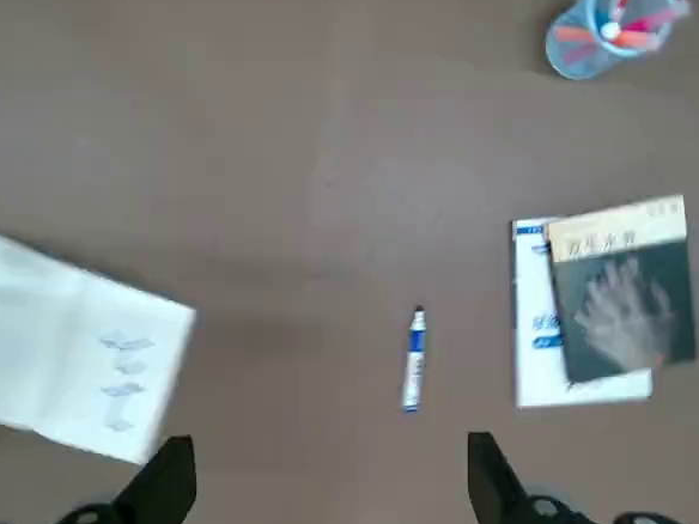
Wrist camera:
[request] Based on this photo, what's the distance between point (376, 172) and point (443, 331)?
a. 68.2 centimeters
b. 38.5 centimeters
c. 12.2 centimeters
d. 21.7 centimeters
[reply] d. 21.7 centimeters
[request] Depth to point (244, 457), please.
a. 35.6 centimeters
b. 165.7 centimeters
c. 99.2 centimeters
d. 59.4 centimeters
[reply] d. 59.4 centimeters
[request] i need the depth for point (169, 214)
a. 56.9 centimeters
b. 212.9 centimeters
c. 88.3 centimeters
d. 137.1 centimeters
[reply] a. 56.9 centimeters
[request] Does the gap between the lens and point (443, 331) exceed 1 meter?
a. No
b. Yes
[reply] a. No
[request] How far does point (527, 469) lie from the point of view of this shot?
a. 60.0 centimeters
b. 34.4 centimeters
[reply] a. 60.0 centimeters
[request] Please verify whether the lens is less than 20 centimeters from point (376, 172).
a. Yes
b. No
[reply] b. No
